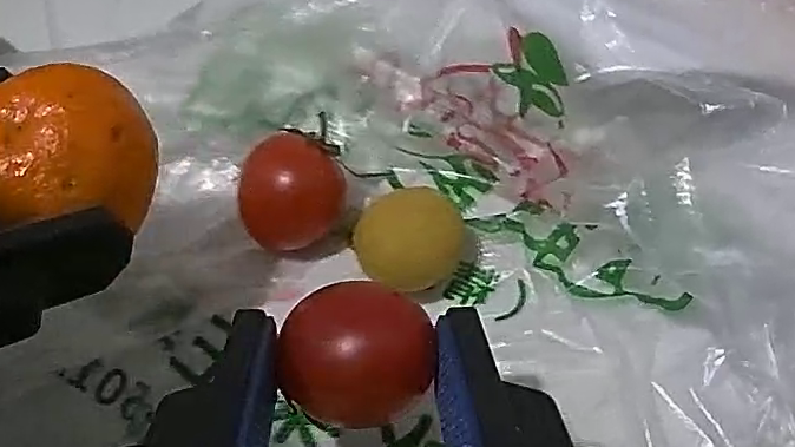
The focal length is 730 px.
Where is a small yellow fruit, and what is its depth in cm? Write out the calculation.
Pixel: (408, 241)
Edges: (350, 241), (466, 241)
Span in pixels = 466 - 350 = 116 px
Physical span: about 2.7 cm
Distance = focal length * physical span / span in pixels = 730 * 2.7 / 116 = 17.0 cm
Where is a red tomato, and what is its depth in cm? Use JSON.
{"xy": [355, 353], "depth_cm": 11.2}
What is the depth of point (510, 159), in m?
0.176
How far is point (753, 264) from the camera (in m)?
0.123
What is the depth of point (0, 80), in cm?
15.2
